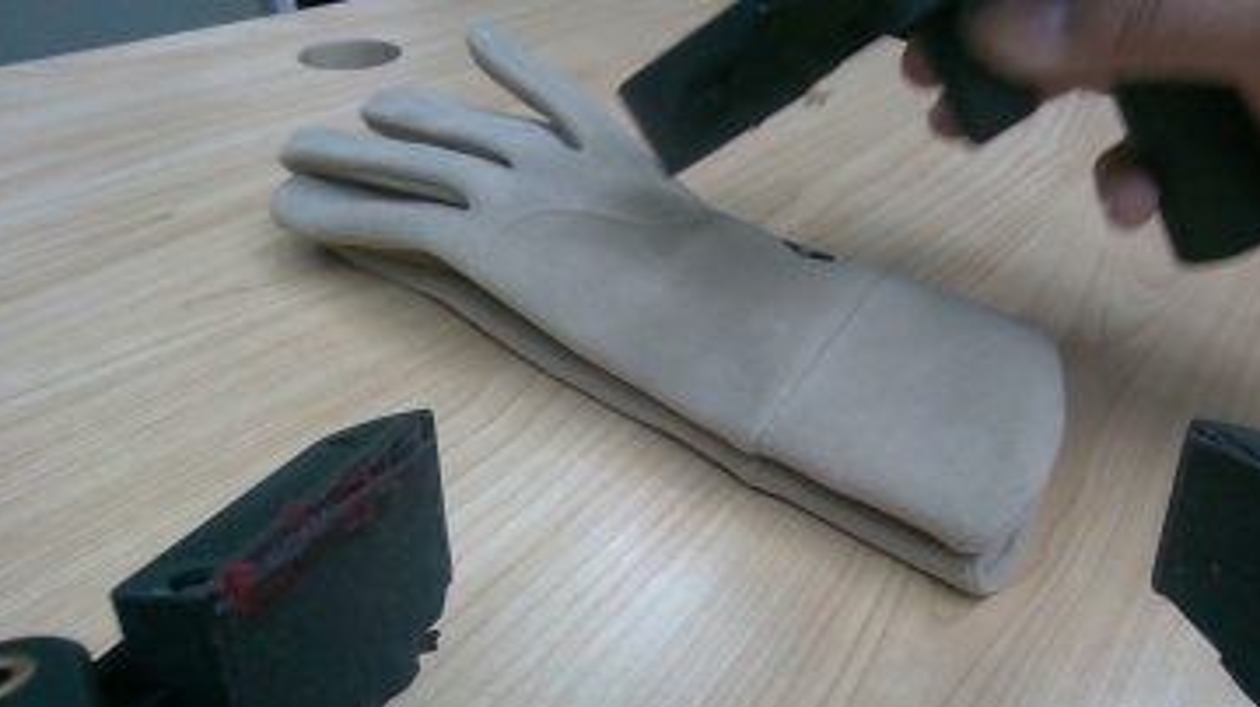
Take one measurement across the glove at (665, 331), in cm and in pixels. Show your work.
Actual span ≈ 6.2 cm
Endpoints: (622, 410), (728, 217)
Span in the image = √((728 - 622)² + (410 - 217)²) = 220 px
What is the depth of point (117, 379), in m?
0.199
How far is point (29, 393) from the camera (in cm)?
19.3
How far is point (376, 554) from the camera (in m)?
0.073
